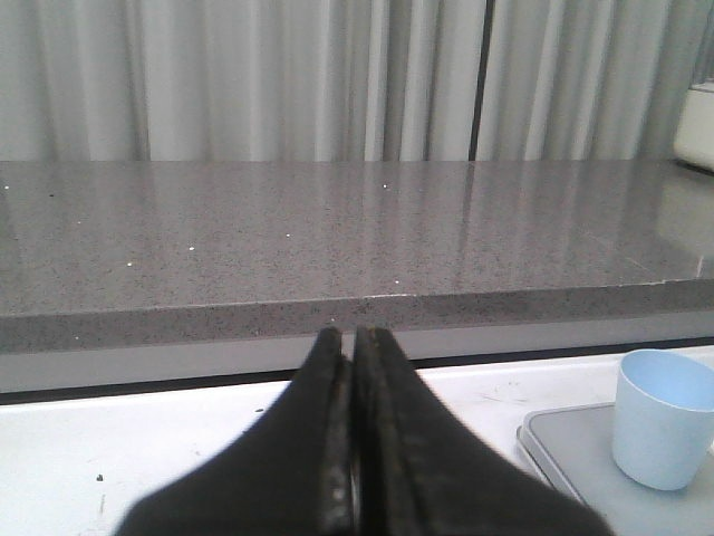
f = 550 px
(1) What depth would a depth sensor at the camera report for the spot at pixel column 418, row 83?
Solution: 1.121 metres, roughly.
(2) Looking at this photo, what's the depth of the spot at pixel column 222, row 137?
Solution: Roughly 1.109 metres from the viewpoint.
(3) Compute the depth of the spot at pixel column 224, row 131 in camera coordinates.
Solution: Roughly 1.104 metres from the viewpoint.
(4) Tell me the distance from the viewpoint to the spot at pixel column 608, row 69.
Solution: 1.217 metres from the camera.
